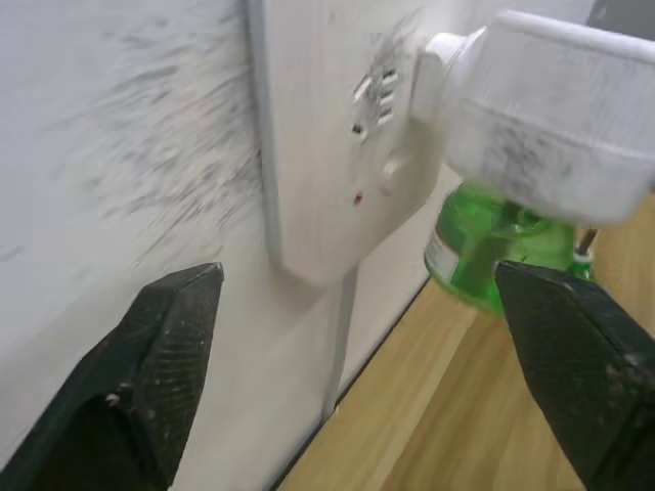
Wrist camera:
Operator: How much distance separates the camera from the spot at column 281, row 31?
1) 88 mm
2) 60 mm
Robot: 1)
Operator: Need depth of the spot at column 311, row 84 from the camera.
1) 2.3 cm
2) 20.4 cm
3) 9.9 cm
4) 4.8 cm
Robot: 3)
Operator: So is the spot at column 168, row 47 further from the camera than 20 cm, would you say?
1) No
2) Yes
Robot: 1)
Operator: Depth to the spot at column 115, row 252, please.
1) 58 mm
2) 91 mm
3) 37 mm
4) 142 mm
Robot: 2)
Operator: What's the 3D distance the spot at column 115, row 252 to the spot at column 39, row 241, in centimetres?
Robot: 1.6 cm
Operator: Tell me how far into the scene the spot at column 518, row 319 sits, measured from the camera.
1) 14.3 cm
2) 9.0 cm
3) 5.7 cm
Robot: 2)
